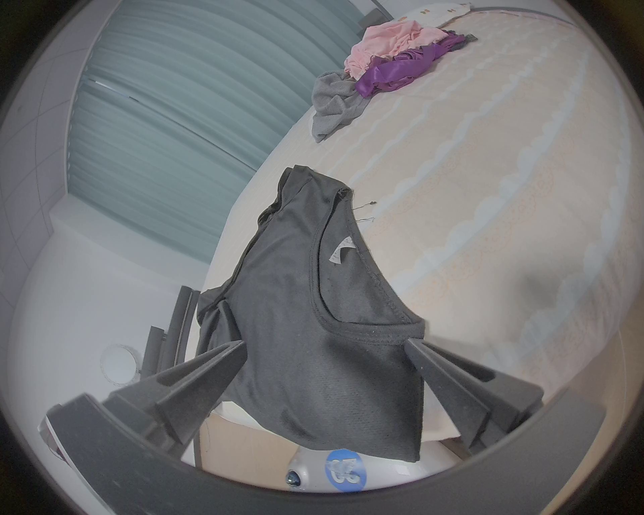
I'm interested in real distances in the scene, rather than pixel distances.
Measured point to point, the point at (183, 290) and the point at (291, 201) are 244.2 centimeters apart.
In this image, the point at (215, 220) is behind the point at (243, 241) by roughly 134.1 centimeters.
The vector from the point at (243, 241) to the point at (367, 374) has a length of 50.0 centimeters.
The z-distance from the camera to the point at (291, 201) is 32.0 centimeters.
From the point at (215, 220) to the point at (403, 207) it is 219.1 centimeters.
